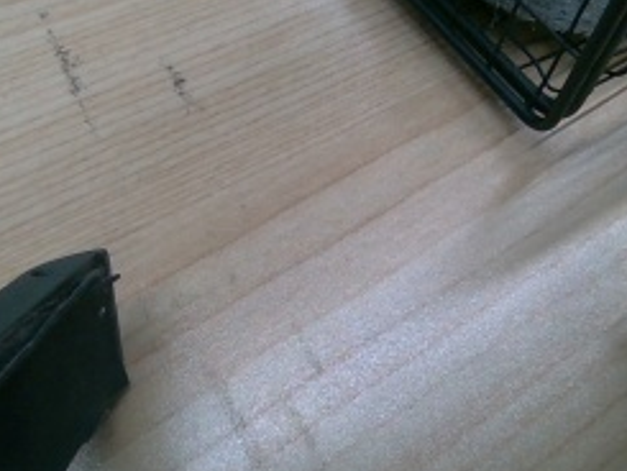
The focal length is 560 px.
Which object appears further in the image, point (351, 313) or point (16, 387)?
point (351, 313)

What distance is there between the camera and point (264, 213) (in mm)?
113

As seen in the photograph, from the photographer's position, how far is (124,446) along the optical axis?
0.093 metres

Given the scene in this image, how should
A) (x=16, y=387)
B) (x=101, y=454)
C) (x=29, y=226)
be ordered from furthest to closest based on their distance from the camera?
(x=29, y=226), (x=101, y=454), (x=16, y=387)

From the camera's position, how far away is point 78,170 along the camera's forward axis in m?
0.119

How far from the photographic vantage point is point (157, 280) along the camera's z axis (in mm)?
107

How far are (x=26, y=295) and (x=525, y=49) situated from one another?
117 mm

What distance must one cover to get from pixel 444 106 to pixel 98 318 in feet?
0.280

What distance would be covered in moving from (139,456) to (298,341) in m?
0.033

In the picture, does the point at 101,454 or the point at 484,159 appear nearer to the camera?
the point at 101,454

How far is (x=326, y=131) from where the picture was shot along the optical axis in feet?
0.400

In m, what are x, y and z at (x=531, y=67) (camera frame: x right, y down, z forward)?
(0.050, -0.039, 0.127)

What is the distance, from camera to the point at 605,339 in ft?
0.325

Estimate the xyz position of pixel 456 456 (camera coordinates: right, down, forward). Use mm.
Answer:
(24, 37, 91)

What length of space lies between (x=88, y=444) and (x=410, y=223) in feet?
0.231

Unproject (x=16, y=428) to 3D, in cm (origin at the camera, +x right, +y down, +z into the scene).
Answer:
(-3.3, 2.1, 6.2)

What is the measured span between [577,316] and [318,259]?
0.049m

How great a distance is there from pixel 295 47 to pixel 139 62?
0.122 ft

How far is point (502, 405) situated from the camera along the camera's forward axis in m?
0.094

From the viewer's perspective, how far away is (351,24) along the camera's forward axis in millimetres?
137

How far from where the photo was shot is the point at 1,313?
0.213 ft

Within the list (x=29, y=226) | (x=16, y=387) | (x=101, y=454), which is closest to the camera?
(x=16, y=387)

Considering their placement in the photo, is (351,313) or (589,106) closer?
(351,313)
